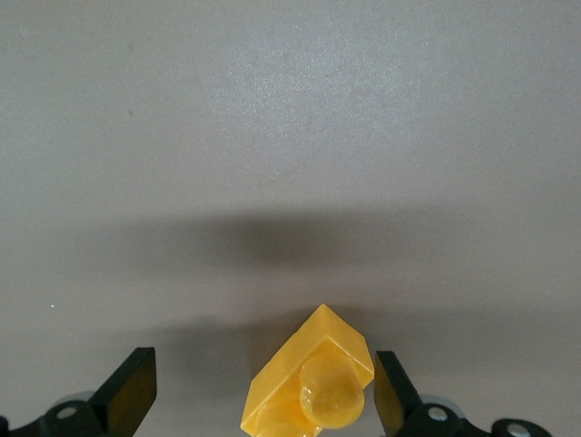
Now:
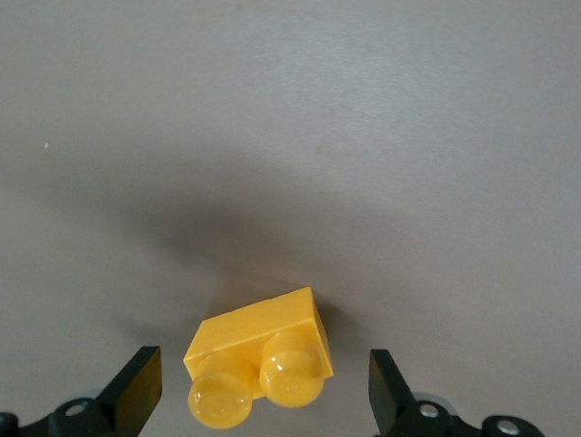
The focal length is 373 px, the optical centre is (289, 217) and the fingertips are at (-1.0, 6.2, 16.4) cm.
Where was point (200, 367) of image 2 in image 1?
[255, 426]
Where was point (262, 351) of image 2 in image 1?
[299, 386]
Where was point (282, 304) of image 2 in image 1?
[304, 333]
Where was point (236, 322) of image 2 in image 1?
[273, 369]
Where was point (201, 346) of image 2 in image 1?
[252, 406]
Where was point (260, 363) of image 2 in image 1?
[302, 397]
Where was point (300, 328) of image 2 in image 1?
[320, 349]
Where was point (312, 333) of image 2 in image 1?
[332, 348]
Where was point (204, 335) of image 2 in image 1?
[253, 395]
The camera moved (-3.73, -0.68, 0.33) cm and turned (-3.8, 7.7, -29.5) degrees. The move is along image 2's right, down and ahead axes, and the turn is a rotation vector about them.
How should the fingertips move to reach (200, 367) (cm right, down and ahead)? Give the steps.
In image 1: (255, 426)
Lens distortion: small
Corrected for the turn = (255, 426) rotated by (3.8, -7.7, 29.5) degrees = (113, 347)
Disparity in x = 113 - 200 = -87 px
Pixels from centre = 113 - 289 = -176 px
Depth = (focal length · move right - pixels from centre · move ahead) / disparity = (373 · (-3.73) - (-176) · 0.33) / (-87) = (-1391.29 - (-58.08)) / (-87) = -1333.21 / (-87) = 15.3 cm
Right of the camera = (x - centre x) · depth / focal length = (200 - 289) · 15.3 / 373 = -3.7 cm
Down from the camera = (y - centre y) · depth / focal length = (367 - 217) · 15.3 / 373 = 6.2 cm
Offset = (right, down, depth) - fingertips = (-3.7, 6.2, 15.3) - (-1.0, 6.2, 16.4) = (-2.7, 0.0, -1.1) cm
Between the fingers? maybe
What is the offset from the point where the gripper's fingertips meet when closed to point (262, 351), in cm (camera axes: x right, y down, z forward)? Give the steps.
In image 1: (299, 386)
Lens distortion: small
Corrected for the turn = (299, 386) rotated by (3.8, -7.7, 29.5) degrees = (173, 332)
Disparity in x = 173 - 262 = -89 px
Pixels from centre = 173 - 289 = -116 px
Depth = (focal length · move right - pixels from centre · move ahead) / disparity = (373 · (-3.73) - (-116) · 0.33) / (-89) = (-1391.29 - (-38.28)) / (-89) = -1353.01 / (-89) = 15.2 cm
Right of the camera = (x - centre x) · depth / focal length = (262 - 289) · 15.2 / 373 = -1.1 cm
Down from the camera = (y - centre y) · depth / focal length = (351 - 217) · 15.2 / 373 = 5.5 cm
Offset = (right, down, depth) - fingertips = (-1.1, 5.5, 15.2) - (-1.0, 6.2, 16.4) = (-0.1, -0.7, -1.2) cm
Between the fingers? yes
